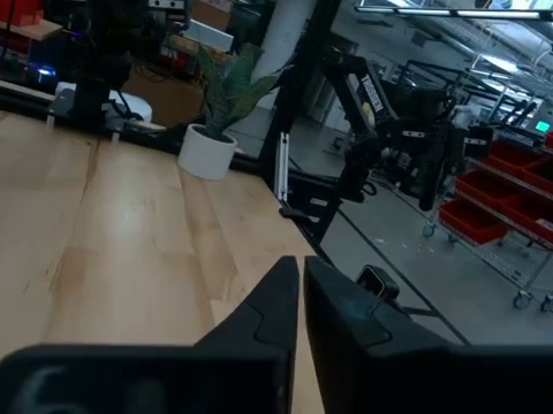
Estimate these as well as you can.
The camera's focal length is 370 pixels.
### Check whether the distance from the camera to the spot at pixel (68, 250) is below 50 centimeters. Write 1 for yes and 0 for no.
1

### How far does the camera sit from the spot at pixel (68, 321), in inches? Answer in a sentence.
The spot at pixel (68, 321) has a depth from the camera of 11.4 inches.

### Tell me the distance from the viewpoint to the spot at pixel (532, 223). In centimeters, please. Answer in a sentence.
From the lens, the spot at pixel (532, 223) is about 307.6 centimeters away.

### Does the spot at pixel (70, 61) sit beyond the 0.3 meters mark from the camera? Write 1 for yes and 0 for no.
1

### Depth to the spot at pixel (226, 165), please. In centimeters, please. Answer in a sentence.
From the lens, the spot at pixel (226, 165) is about 70.7 centimeters away.

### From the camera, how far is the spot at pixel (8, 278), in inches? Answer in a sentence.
Looking through the camera, the spot at pixel (8, 278) is about 12.0 inches away.

